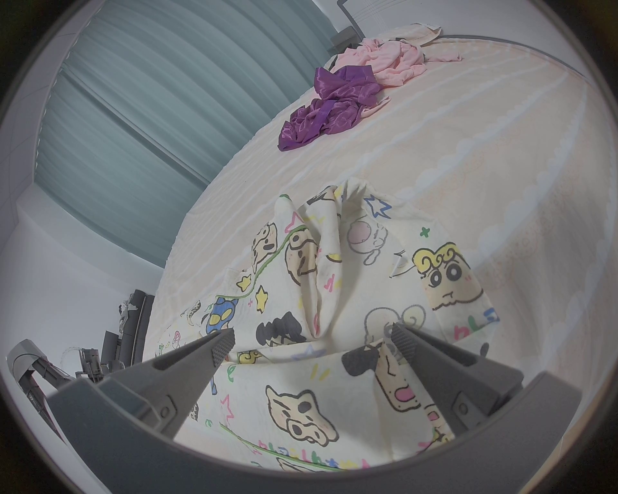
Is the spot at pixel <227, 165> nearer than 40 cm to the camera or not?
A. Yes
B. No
B
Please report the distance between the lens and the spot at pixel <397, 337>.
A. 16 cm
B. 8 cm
B
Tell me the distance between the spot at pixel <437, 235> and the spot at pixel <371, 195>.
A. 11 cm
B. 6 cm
B
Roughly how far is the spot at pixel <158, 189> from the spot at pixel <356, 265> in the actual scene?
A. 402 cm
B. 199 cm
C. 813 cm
B
